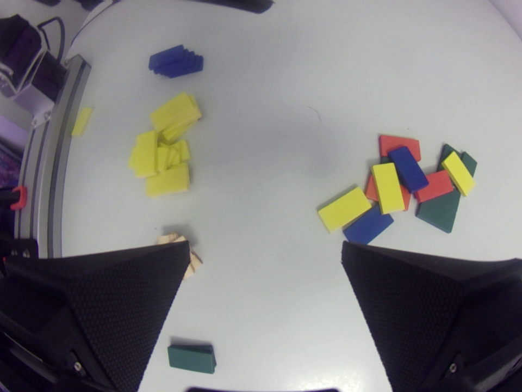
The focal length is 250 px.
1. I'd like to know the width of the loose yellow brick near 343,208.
About 2.3 centimetres
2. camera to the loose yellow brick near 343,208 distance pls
About 19.7 centimetres
